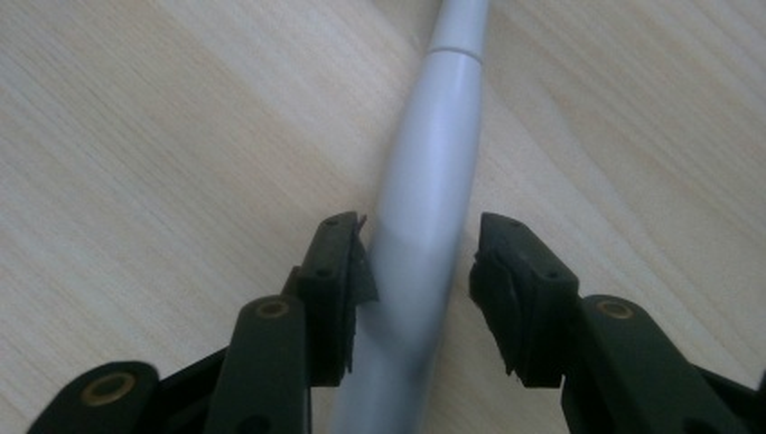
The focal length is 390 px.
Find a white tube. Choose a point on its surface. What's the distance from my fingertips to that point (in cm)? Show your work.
Where the fingertips would meet: at (413, 239), depth ~ 11.2 cm
White tube: at (429, 176), depth ~ 11.1 cm
Ahead = object depth - fingertip depth = 11.1 - 11.2 = -0.1 cm
Right of the fingertips ~ 0.4 cm
Down from the fingertips ~ -1.8 cm
Distance = sqrt(ahead**2 + right**2 + down**2) = sqrt((-0.1)**2 + 0.4**2 + (-1.8)**2) = 1.8 cm
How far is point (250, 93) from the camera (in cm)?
12.3
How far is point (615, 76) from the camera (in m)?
0.127
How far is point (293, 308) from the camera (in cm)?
6.7
